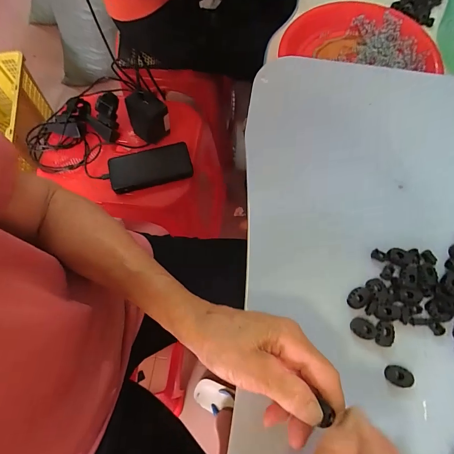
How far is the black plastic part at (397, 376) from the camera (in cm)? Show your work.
Opposite edges: (384, 370), (414, 382)
Real size ~ 2.9 cm
Size in the image = sqrt((414 - 384)**2 + (382 - 370)**2) = 32 px
Focal length ~ 310 px
Depth = focal length * real size / size in the image = 310 * 2.9 / 32 = 28.1 cm
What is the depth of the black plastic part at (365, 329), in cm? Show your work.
Opposite edges: (350, 328), (376, 328)
Real size ~ 2.4 cm
Size in the image = 376 - 350 = 26 px
Depth = focal length * real size / size in the image = 310 * 2.4 / 26 = 28.6 cm
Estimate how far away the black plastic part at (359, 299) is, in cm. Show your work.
Opposite edges: (347, 298), (371, 298)
Real size ~ 2.2 cm
Size in the image = 371 - 347 = 24 px
Depth = focal length * real size / size in the image = 310 * 2.2 / 24 = 28.4 cm
